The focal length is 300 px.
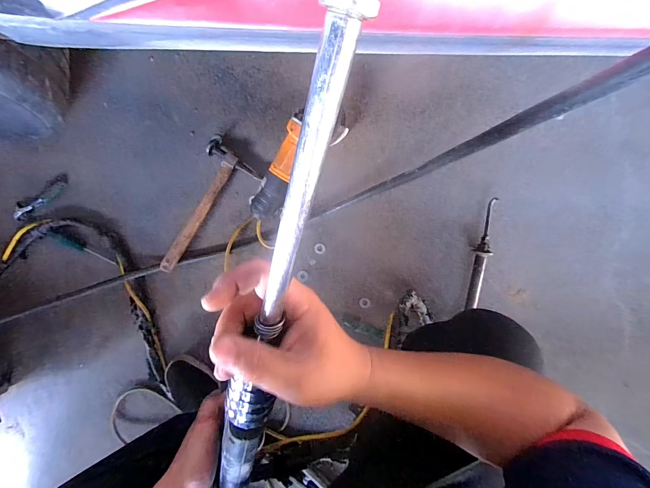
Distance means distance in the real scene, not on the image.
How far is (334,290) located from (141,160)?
0.544 m

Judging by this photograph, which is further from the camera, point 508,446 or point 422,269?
point 422,269

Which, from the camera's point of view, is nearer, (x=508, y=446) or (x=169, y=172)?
(x=508, y=446)

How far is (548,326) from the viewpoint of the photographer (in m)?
0.671

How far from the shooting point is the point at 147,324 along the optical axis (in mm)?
718

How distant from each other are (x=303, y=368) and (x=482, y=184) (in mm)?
600

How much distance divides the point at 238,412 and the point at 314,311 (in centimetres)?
13.6

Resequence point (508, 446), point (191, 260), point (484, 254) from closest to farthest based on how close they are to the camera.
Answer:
point (508, 446)
point (484, 254)
point (191, 260)

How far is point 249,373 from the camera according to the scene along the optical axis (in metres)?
0.200

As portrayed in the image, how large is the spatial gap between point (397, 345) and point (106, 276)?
0.702 meters

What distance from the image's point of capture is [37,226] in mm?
736

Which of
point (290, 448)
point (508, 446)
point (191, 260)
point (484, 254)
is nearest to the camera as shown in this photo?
point (508, 446)

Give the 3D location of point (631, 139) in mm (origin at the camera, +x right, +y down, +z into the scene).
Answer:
(591, -201, 603)

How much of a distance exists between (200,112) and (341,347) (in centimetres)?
66.9

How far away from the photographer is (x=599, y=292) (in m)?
0.640

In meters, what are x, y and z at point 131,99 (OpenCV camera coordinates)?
(-0.455, -0.338, 0.713)

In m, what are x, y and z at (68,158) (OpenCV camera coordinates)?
(-0.600, -0.199, 0.707)

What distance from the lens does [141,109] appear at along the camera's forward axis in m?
0.710

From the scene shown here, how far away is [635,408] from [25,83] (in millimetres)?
1302

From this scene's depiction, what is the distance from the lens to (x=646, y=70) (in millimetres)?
181

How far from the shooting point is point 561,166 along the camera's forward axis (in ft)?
2.045

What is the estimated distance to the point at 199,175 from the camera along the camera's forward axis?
70.7 centimetres
